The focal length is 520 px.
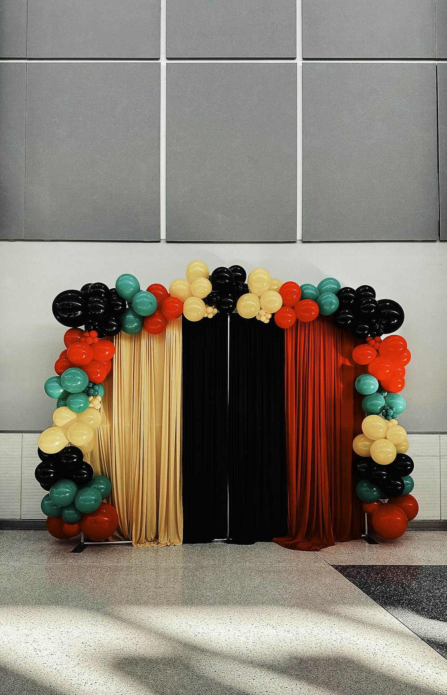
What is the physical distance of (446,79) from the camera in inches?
205

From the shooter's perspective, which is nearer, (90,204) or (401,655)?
(401,655)

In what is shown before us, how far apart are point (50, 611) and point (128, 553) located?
3.82ft

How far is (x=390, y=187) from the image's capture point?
204 inches

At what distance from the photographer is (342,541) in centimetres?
452

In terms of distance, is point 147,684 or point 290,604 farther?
point 290,604

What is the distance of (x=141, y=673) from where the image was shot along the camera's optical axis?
2389 mm

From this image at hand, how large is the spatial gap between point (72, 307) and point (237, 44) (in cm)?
318

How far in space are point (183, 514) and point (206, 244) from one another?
8.42ft

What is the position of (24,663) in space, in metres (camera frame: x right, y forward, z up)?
(-0.96, 2.50, -1.53)

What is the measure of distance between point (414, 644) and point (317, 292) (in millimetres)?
2778

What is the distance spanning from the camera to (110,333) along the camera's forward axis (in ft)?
14.3

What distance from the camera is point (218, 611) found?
122 inches

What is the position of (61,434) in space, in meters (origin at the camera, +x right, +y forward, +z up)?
(-1.30, 4.15, -0.70)

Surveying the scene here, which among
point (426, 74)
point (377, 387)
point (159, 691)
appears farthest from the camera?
point (426, 74)

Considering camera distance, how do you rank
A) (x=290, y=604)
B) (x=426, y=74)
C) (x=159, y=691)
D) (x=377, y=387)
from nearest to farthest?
(x=159, y=691) < (x=290, y=604) < (x=377, y=387) < (x=426, y=74)

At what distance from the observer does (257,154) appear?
16.9ft

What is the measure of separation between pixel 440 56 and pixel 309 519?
4.73 m

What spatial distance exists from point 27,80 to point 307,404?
421 cm

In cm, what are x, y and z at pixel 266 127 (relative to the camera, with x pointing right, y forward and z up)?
(43, 515, 219)

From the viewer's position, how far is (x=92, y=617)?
118 inches

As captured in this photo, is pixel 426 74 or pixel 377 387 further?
pixel 426 74

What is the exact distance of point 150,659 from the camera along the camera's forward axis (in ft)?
8.29
